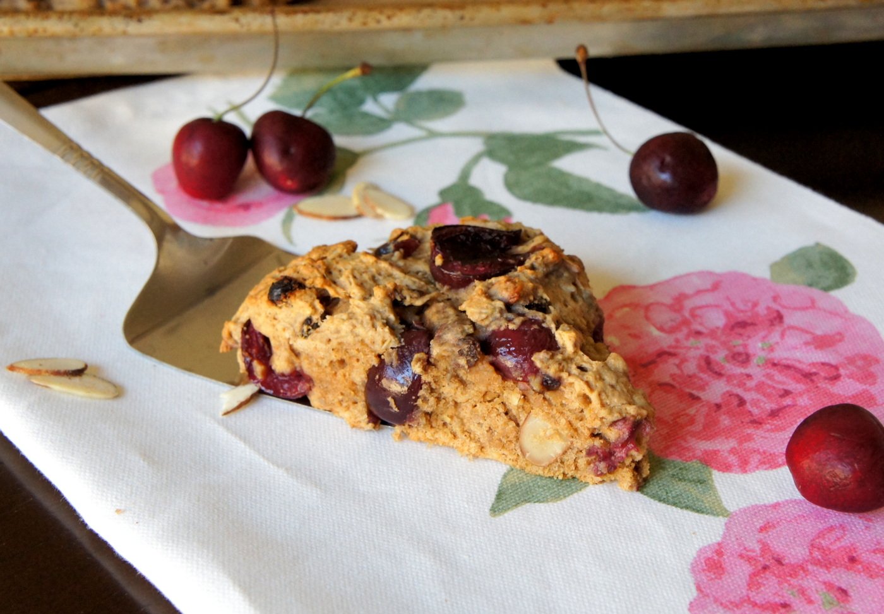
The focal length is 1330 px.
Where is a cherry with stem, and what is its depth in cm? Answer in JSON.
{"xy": [664, 163], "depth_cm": 38.6}
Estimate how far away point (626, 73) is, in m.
0.484
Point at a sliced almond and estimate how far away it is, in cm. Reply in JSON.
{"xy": [79, 385], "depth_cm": 32.9}
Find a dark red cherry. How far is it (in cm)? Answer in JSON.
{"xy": [397, 381], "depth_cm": 31.1}
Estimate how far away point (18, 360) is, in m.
0.338
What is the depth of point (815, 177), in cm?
41.8
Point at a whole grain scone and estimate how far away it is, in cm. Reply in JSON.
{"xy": [454, 349], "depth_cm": 30.5}
